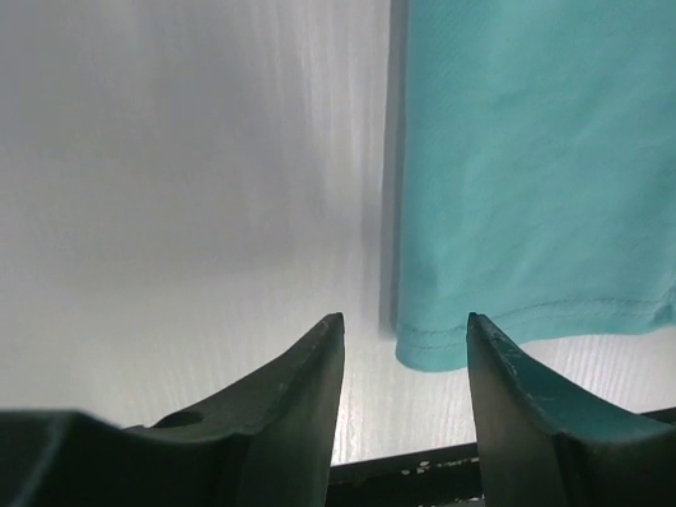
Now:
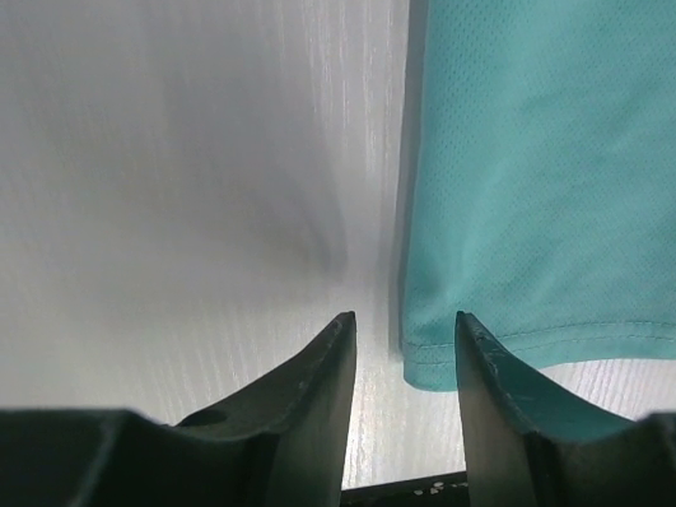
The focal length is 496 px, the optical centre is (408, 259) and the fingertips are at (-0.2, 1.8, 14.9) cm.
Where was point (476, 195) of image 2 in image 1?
[459, 186]
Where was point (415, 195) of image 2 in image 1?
[401, 185]
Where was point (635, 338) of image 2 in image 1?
[602, 315]
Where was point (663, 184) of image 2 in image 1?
[621, 172]
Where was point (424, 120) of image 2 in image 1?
[407, 114]
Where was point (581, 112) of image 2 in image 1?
[547, 108]
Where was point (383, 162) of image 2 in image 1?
[368, 152]
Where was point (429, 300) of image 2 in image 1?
[424, 287]
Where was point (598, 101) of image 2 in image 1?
[562, 97]
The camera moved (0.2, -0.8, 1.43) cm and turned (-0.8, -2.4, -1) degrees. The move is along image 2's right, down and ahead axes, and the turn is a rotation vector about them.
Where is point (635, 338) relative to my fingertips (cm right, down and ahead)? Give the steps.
Match in image 1: (602, 315)
Lens distortion: small
Without the rotation = (602, 315) rotated by (0.8, 2.4, 1) degrees = (625, 313)
Disparity in y = 313 − 338 = -25 px
Pixels from centre = 313 − 259 = 54 px
Depth = (focal length × move down − pixels from centre × move ahead) / disparity = (496 × (-0.8) − 54 × 1.43) / (-25) = (-396.8 − 77.22) / (-25) = -474.02 / (-25) = 19.0 cm
Right of the camera = (x − centre x) × depth / focal length = (635 − 408) × 19.0 / 496 = 8.7 cm
Down from the camera = (y − centre y) × depth / focal length = (338 − 259) × 19.0 / 496 = 3.0 cm
Offset = (right, down, depth) − fingertips = (8.7, 3.0, 19.0) − (-0.2, 1.8, 14.9) = (8.9, 1.2, 4.1) cm
Would closing now pinch that exact spot? no
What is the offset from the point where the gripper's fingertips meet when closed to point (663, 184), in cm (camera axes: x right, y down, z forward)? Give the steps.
Match in image 1: (621, 172)
Lens distortion: small
Without the rotation = (621, 172) rotated by (0.8, 2.4, 1) degrees = (648, 167)
Disparity in y = 167 − 184 = -17 px
Pixels from centre = 167 − 259 = -92 px
Depth = (focal length × move down − pixels from centre × move ahead) / disparity = (496 × (-0.8) − (-92) × 1.43) / (-17) = (-396.8 − (-131.56)) / (-17) = -265.24 / (-17) = 15.6 cm
Right of the camera = (x − centre x) × depth / focal length = (663 − 408) × 15.6 / 496 = 8.0 cm
Down from the camera = (y − centre y) × depth / focal length = (184 − 259) × 15.6 / 496 = -2.4 cm
Offset = (right, down, depth) − fingertips = (8.0, -2.4, 15.6) − (-0.2, 1.8, 14.9) = (8.2, -4.2, 0.7) cm
Would closing now pinch that exact spot? no
